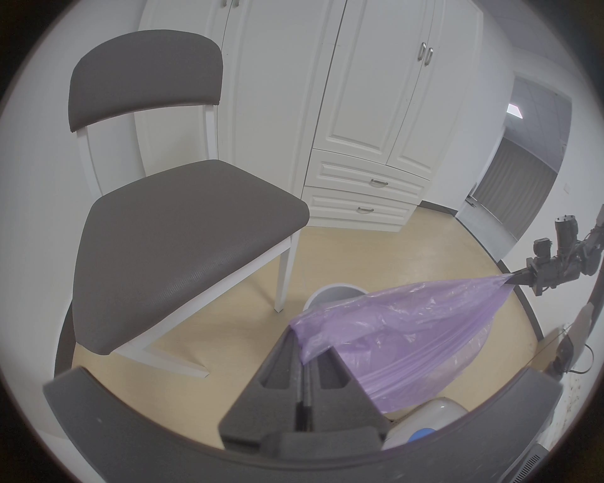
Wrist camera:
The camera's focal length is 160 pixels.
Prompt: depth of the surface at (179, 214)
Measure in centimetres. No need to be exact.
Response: About 21 centimetres

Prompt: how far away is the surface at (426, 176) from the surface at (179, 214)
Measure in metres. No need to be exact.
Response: About 1.16 metres

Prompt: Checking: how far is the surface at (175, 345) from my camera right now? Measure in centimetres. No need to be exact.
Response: About 39 centimetres

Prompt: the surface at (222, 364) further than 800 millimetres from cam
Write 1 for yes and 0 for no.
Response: 0

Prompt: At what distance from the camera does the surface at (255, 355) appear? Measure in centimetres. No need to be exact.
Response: About 44 centimetres

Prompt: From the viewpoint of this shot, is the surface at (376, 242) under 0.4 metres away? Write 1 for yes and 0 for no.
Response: 0

